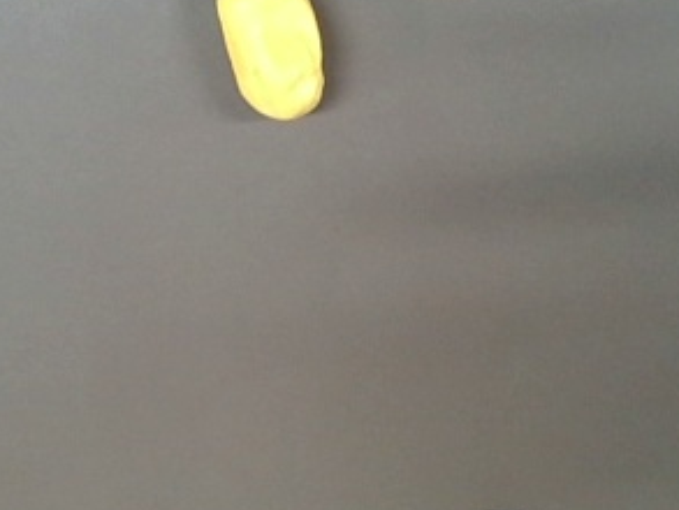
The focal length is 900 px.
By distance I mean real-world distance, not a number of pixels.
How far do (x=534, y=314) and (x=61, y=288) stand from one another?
1.030 ft

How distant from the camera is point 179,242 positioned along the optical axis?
0.582m

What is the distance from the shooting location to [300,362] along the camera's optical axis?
610 mm

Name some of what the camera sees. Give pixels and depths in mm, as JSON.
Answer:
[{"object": "potato", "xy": [269, 38], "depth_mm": 502}]

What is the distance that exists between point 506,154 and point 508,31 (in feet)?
0.248

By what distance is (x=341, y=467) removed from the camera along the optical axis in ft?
2.084

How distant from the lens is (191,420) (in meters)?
0.621

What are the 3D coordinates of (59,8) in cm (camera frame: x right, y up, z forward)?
(-17.2, 15.1, 53.4)

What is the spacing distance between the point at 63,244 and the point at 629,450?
1.343 feet

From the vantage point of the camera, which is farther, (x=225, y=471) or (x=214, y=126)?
(x=225, y=471)

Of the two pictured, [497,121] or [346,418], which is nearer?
[497,121]

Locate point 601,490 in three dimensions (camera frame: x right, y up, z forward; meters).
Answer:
(0.182, -0.164, 0.645)

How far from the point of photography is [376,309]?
0.600 meters

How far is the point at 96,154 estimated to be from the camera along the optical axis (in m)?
0.563

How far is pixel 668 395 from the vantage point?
2.045 feet

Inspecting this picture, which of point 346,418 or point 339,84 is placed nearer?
point 339,84

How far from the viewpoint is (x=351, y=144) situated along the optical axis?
0.566 m

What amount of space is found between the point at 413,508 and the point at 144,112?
1.094 feet
